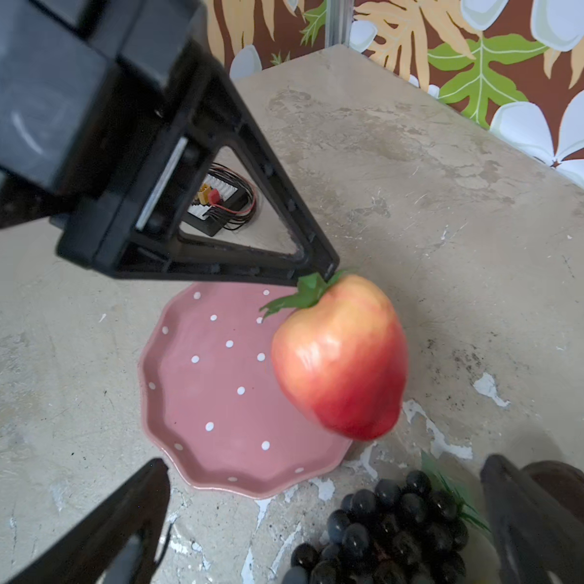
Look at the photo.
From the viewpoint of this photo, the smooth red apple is 5 inches away.
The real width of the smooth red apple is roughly 2 inches.
